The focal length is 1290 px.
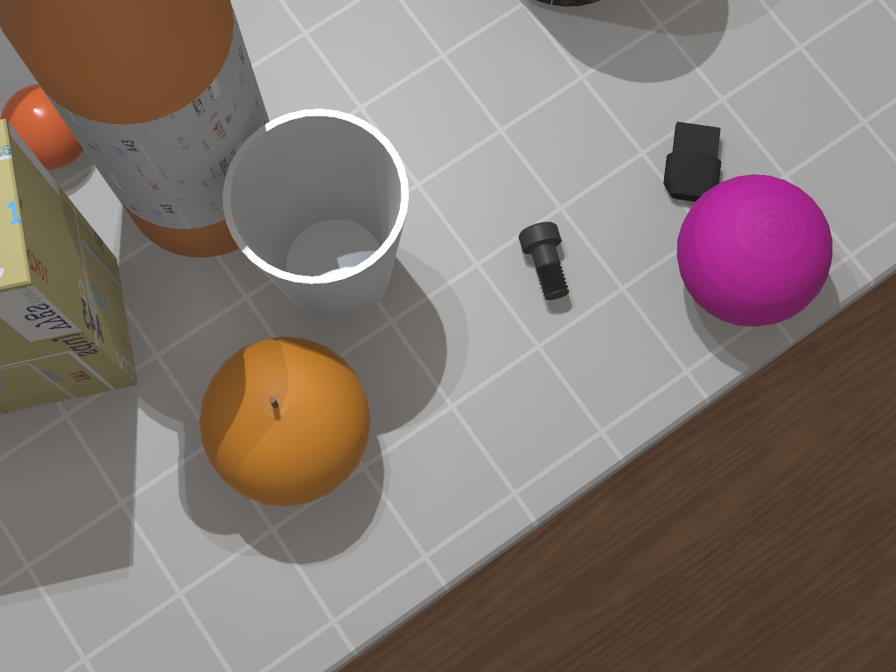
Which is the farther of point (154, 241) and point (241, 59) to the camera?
point (154, 241)

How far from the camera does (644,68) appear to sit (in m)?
0.628

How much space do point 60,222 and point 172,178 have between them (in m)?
0.046

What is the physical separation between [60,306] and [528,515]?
0.223 m

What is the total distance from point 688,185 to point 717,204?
5.3 cm

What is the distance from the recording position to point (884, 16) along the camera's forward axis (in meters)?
0.635

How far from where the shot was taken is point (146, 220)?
1.856 ft

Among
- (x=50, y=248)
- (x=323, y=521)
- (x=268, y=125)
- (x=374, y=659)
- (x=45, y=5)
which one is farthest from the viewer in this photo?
(x=374, y=659)

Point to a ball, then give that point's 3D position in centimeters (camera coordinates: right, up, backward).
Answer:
(754, 250), at (12.7, 3.5, -53.6)

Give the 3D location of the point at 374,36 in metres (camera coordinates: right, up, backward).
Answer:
(-0.036, 0.147, -0.632)

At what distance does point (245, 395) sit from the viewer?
1.708 ft

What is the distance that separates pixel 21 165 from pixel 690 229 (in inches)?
10.80

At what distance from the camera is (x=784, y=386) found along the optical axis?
133.4 cm

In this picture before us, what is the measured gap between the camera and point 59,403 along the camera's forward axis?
58.6 cm

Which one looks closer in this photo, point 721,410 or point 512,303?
point 512,303

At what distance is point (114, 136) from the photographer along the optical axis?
18.49 inches

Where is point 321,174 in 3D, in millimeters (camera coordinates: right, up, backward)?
(-55, 70, -564)

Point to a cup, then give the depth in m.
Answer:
(319, 209), 0.593 m

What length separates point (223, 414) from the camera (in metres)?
0.523
